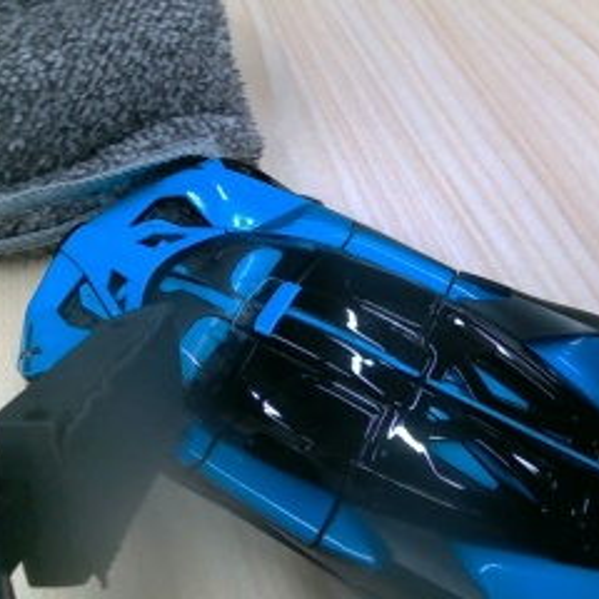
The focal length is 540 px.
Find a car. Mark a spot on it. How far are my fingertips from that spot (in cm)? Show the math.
Where the fingertips would meet: pixel (394, 330), depth ≈ 11.2 cm
Car: pixel (398, 433), depth ≈ 8.7 cm
Ahead = object depth - fingertip depth = 8.7 - 11.2 = -2.5 cm
Right of the fingertips ≈ -0.1 cm
Down from the fingertips ≈ 1.5 cm
Total distance = √(ahead² + right² + down²) = √((-2.5)² + (-0.1)² + 1.5²) = 2.9 cm
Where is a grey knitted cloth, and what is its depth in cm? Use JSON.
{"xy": [63, 96], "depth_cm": 12.8}
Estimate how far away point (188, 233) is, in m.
0.119
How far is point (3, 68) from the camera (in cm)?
12.4
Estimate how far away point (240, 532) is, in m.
0.113
